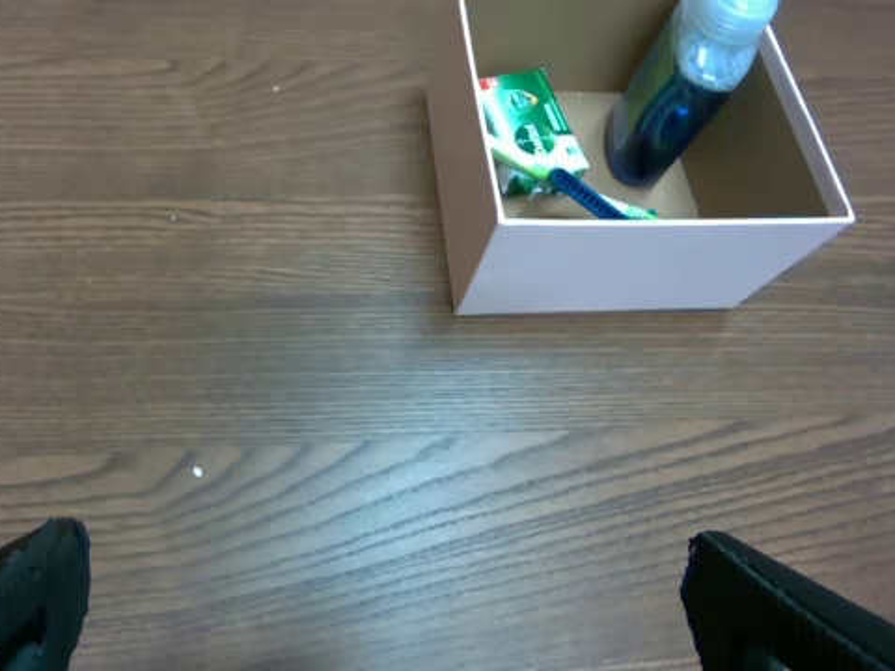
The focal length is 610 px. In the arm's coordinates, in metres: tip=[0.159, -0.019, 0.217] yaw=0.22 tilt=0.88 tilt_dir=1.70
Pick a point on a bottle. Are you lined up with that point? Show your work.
Bottle: pixel (690, 75)
Spot straight below the gripper: (336, 587)
Offset right in the picture ≈ 0.183 m
Offset up in the picture ≈ 0.265 m
Picture right, in the arm's axes = (cos(yaw), sin(yaw)) = (cos(0.22), sin(0.22)) = (0.976, 0.218)
Picture up, in the arm's axes = (-sin(yaw), cos(yaw)) = (-0.218, 0.976)
Move = offset right × picture right + offset up × picture up = 0.183 × (0.976, 0.218) + 0.265 × (-0.218, 0.976) = (0.121, 0.299) m
Target = tip + move = (0.159, -0.019) + (0.121, 0.299) = (0.280, 0.280) m
Length of the move = √(0.121² + 0.299²) = 0.323 m
Lined up (within 0.02 m)? 0.323 ≥ 0.02, so no
